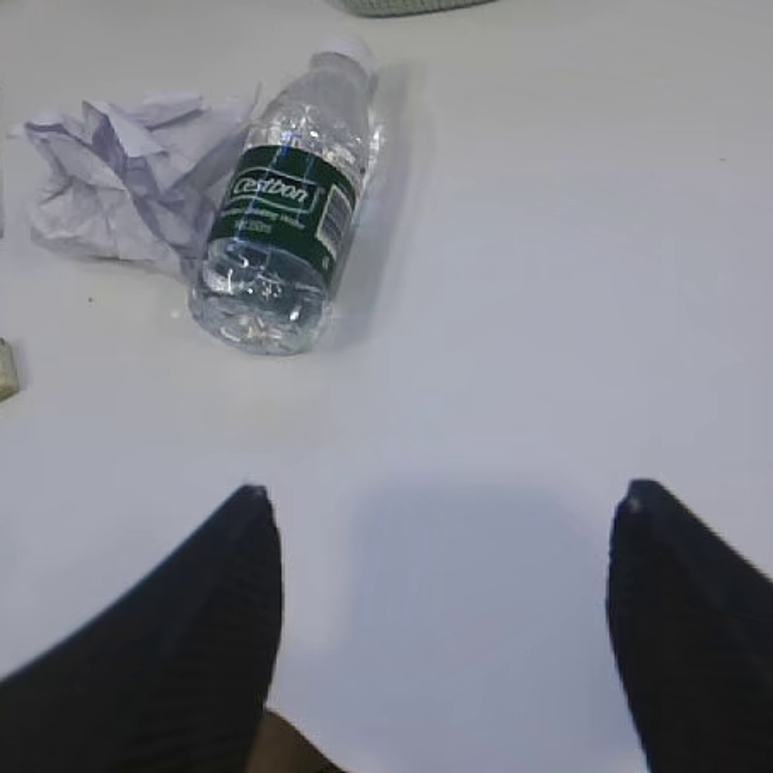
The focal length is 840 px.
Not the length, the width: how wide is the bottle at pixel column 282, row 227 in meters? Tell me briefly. It's about 0.058 m across.
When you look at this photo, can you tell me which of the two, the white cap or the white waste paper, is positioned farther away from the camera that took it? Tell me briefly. I think the white cap.
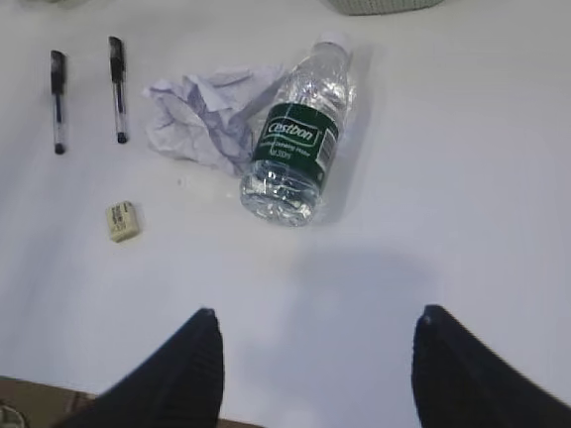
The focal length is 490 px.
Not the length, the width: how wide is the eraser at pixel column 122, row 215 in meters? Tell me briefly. It's about 0.024 m across.
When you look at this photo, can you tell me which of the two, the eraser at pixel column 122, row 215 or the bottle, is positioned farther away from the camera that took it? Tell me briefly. I think the eraser.
